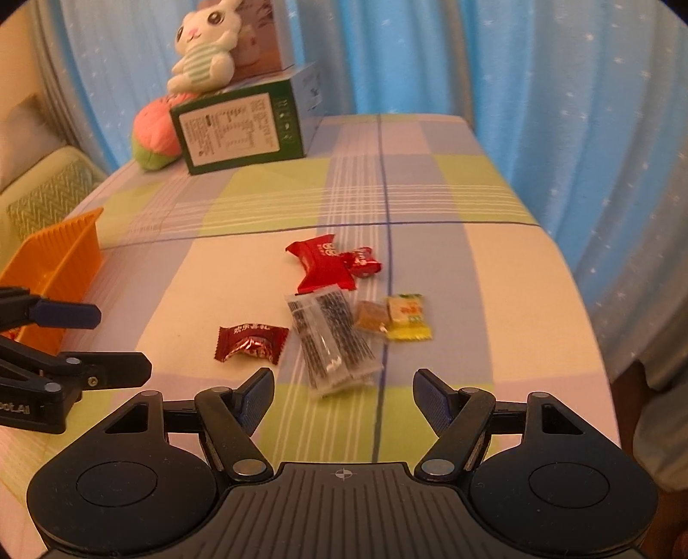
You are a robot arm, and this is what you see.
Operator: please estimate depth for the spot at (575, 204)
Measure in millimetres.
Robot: 608 millimetres.
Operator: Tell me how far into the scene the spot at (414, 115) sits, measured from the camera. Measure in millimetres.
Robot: 559 millimetres.
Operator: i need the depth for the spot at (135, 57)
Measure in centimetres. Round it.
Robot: 68 centimetres.
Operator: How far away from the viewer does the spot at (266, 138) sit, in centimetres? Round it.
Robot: 42 centimetres.
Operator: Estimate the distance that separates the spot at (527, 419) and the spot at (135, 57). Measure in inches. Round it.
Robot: 50 inches.
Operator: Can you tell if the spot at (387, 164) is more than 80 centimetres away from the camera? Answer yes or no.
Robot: No.
